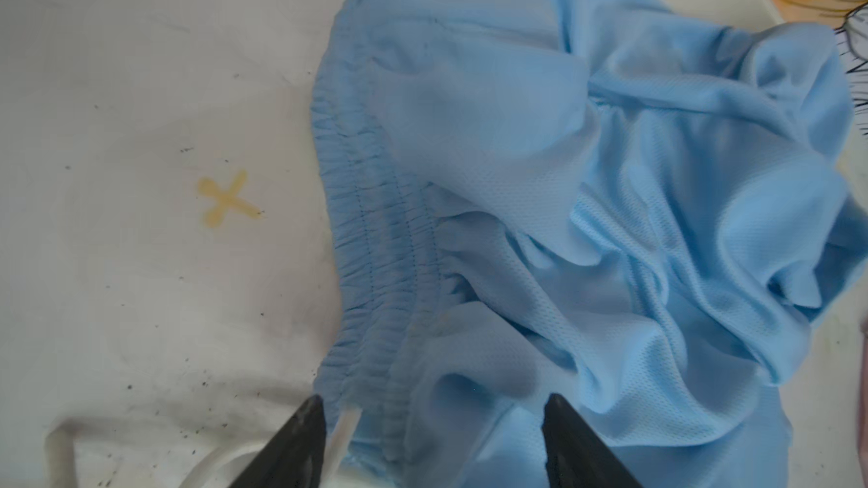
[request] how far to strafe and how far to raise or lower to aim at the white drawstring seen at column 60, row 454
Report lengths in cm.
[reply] Left: 12.9 centimeters, then down: 2.8 centimeters
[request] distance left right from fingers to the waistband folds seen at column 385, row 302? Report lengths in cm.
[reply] Left: 2.0 centimeters
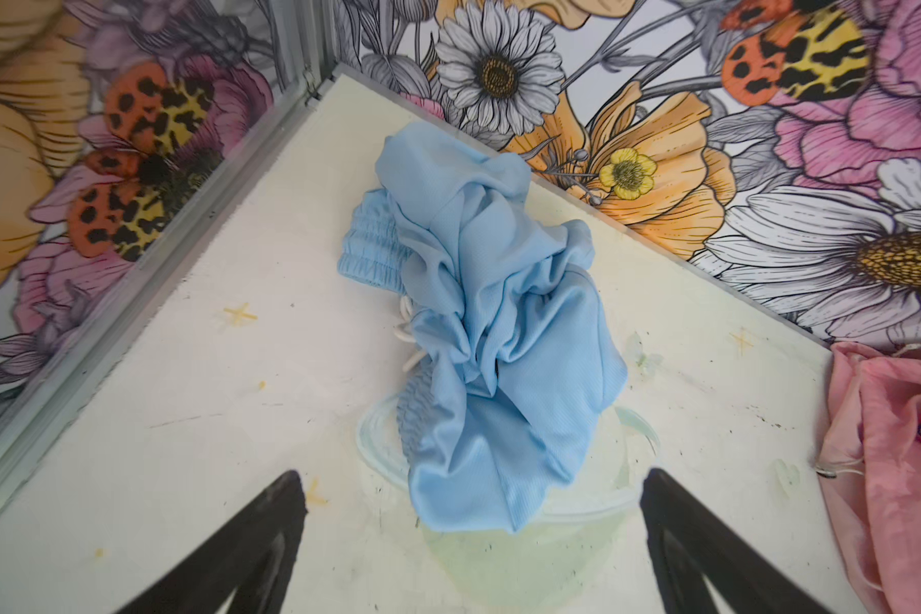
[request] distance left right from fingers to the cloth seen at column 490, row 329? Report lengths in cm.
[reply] Right: 1.2 centimeters
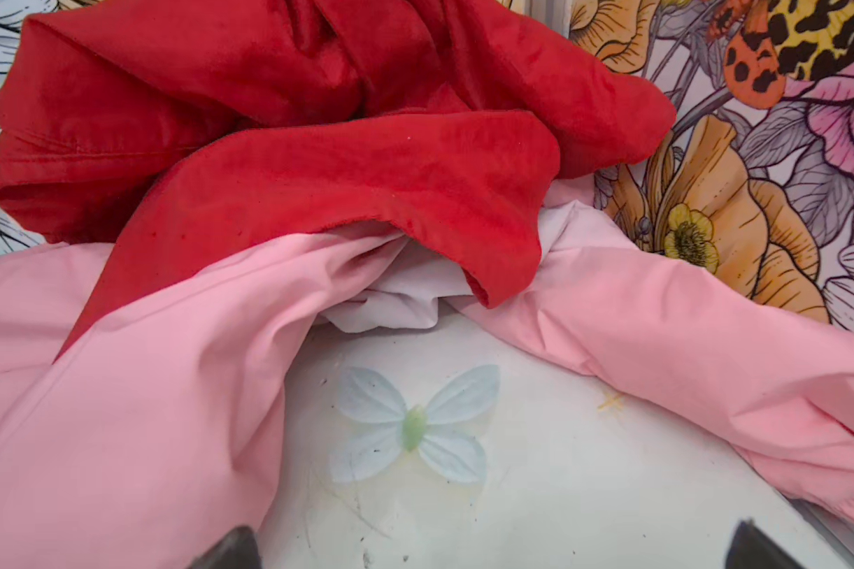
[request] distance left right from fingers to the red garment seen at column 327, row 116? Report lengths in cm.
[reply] Left: 9.6 centimeters
